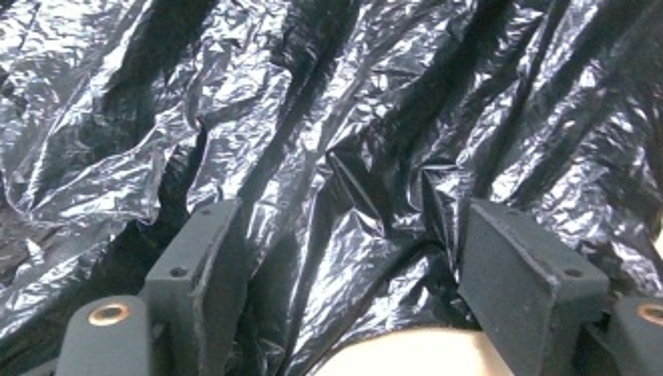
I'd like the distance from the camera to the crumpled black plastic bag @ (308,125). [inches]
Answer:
5.2 inches
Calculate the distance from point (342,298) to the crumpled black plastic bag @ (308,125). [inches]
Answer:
2.2 inches
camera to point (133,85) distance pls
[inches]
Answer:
5.6 inches
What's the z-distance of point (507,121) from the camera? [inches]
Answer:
5.0 inches
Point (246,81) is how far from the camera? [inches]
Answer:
5.5 inches
